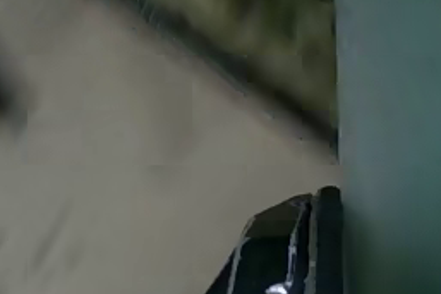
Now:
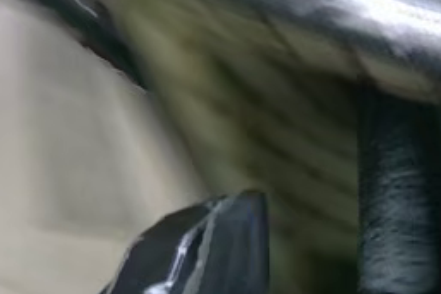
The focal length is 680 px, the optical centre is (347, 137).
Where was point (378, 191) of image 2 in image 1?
moved
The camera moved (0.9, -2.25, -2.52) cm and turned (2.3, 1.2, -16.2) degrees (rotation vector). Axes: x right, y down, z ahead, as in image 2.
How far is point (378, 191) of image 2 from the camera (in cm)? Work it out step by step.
Same point in image 1: it moved, so can't triangulate
Depth by eye: about 11.3 cm
